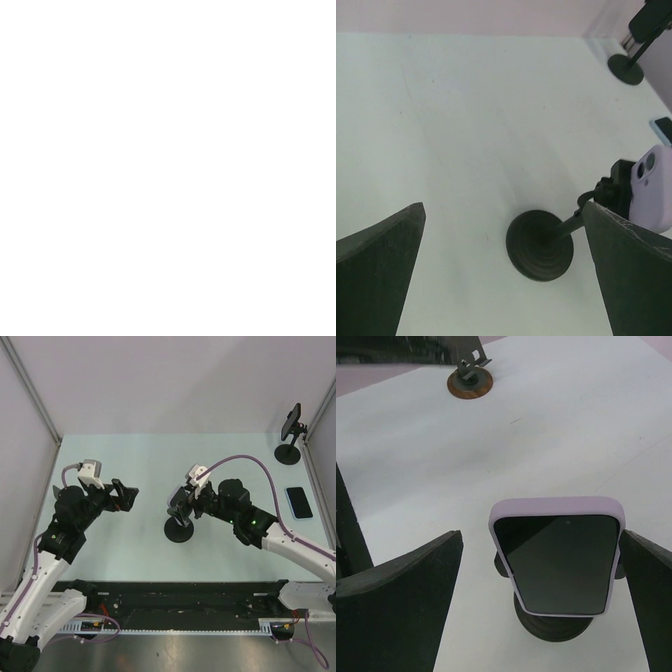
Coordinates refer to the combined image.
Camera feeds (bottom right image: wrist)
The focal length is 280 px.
Left of the end effector or right of it, where's the phone at (559, 554)? Tell me briefly.

Right, that's it.

